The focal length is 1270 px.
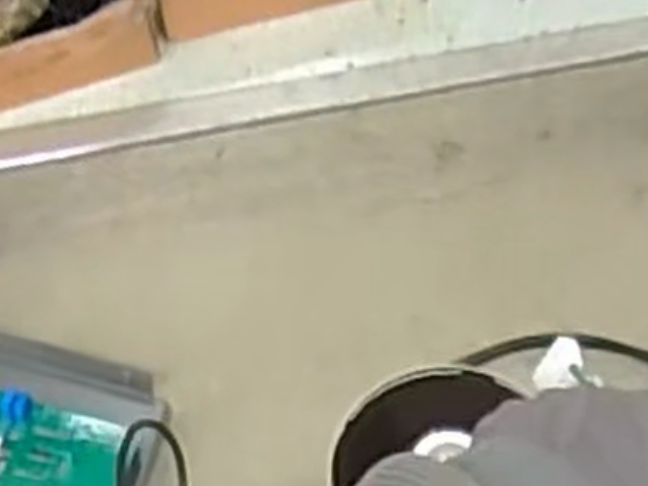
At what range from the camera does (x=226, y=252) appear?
0.644m

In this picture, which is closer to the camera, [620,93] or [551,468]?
[551,468]

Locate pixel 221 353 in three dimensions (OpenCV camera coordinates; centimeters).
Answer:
(-5.0, 5.4, 61.8)

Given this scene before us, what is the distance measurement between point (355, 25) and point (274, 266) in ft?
0.526

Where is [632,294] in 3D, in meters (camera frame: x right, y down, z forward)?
(0.149, 0.025, 0.617)

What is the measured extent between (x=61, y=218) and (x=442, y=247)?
198 millimetres

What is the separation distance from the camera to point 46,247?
653mm

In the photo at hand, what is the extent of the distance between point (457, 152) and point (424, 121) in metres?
0.026

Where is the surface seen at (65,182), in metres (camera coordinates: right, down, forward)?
(-0.137, -0.032, 0.674)

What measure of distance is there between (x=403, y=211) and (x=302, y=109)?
0.288 ft

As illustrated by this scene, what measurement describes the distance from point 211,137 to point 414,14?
13.8 centimetres

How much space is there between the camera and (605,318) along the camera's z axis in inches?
23.98

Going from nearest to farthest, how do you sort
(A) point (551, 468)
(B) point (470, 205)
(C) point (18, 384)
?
(A) point (551, 468), (C) point (18, 384), (B) point (470, 205)

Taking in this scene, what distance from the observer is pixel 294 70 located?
2.320 feet

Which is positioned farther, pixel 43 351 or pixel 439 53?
pixel 439 53

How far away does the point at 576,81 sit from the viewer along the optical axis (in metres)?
0.683

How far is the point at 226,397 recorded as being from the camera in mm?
607

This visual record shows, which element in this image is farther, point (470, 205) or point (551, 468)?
point (470, 205)

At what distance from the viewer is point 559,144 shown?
2.187 ft

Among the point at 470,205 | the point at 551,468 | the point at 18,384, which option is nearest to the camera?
the point at 551,468

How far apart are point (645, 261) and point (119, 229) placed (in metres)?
0.265

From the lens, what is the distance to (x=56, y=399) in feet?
1.909

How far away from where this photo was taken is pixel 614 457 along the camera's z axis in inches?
11.17
